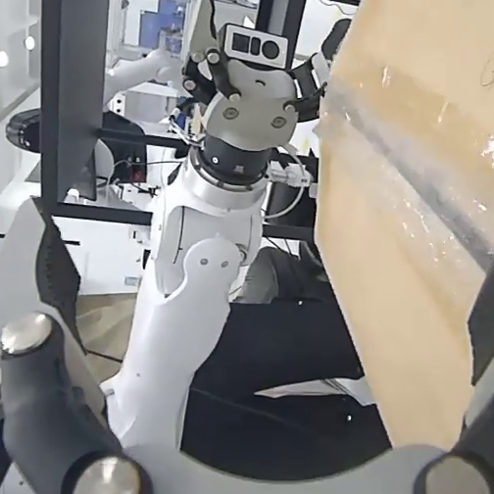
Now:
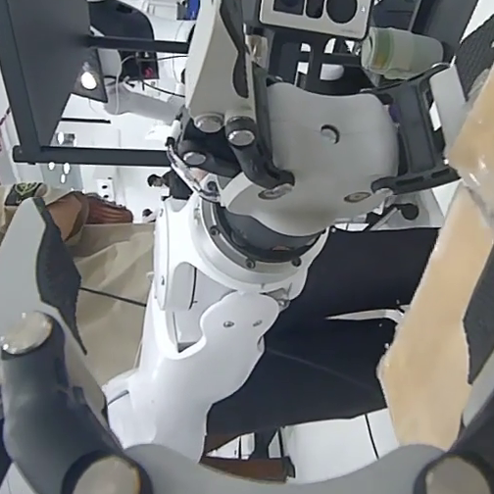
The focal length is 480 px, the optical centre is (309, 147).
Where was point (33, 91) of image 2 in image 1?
[57, 159]
